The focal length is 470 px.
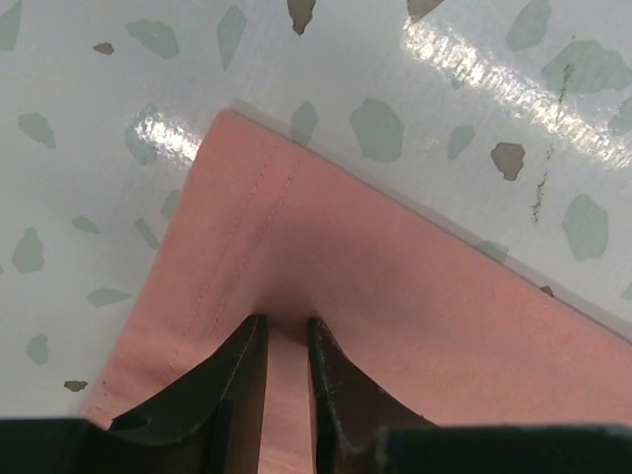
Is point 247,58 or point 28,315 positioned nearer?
point 247,58

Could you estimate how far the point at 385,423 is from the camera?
2.82 inches

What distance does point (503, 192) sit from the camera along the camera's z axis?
13.1 cm

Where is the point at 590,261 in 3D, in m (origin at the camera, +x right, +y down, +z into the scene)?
(0.081, 0.007, 0.138)

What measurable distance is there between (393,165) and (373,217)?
1.6 cm

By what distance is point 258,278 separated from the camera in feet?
0.485

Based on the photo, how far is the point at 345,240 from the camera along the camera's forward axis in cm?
14.0

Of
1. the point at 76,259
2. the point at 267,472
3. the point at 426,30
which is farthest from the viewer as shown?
the point at 267,472

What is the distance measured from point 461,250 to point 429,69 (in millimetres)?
52

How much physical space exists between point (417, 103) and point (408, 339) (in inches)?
2.94

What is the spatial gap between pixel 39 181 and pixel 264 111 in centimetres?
7.1

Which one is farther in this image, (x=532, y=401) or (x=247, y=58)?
(x=532, y=401)

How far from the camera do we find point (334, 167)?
0.429ft

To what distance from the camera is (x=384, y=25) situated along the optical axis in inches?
4.61

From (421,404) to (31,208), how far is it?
0.468ft

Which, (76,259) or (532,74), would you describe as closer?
(532,74)

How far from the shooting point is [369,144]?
12.8cm

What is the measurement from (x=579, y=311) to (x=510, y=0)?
0.092 metres

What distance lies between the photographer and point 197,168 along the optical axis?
134 millimetres

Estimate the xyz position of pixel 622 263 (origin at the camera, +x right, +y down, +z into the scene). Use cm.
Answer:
(9.0, 0.8, 13.7)

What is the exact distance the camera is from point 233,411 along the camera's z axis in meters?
0.076

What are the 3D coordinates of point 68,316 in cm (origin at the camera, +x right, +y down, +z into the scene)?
(-8.4, 2.7, 15.6)

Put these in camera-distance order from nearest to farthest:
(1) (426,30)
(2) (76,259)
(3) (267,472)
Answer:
(1) (426,30) < (2) (76,259) < (3) (267,472)
